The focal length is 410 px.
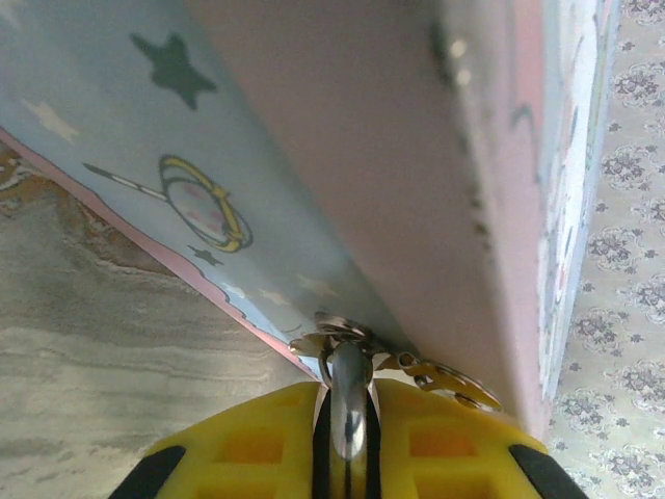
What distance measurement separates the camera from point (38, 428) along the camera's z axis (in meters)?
0.074

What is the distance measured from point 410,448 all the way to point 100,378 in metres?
0.063

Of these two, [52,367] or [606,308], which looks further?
[606,308]

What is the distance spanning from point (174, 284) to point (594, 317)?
24.81 inches

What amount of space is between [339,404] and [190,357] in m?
0.051

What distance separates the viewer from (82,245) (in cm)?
7.6

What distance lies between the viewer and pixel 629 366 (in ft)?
1.793

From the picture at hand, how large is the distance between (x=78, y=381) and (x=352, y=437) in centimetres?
5.5

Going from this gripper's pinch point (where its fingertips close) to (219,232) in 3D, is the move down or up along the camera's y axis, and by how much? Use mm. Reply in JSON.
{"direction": "up", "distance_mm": 38}

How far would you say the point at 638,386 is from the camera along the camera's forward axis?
0.540 metres

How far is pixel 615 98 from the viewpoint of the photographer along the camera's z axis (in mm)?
578

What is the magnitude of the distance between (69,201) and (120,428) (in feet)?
0.163

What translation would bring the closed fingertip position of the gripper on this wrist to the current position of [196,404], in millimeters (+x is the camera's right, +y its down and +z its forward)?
(-38, 5, 12)

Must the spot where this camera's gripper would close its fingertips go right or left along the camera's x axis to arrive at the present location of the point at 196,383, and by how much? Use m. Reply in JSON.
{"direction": "left", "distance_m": 0.037}

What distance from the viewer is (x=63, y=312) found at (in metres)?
0.075

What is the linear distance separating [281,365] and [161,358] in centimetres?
4.6

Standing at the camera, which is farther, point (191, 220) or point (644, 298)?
point (644, 298)

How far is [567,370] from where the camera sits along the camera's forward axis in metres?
0.584

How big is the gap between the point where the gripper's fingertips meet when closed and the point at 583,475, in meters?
0.646

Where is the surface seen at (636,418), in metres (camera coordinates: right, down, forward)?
(0.399, 0.224, 0.538)

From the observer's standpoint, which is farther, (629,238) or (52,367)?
(629,238)

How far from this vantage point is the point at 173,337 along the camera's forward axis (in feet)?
0.314

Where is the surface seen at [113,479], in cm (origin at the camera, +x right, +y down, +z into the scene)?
(-4.9, 5.0, 8.8)

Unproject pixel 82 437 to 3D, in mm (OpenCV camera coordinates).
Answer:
(-51, 38, 81)

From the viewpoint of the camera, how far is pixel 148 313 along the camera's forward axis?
0.293ft
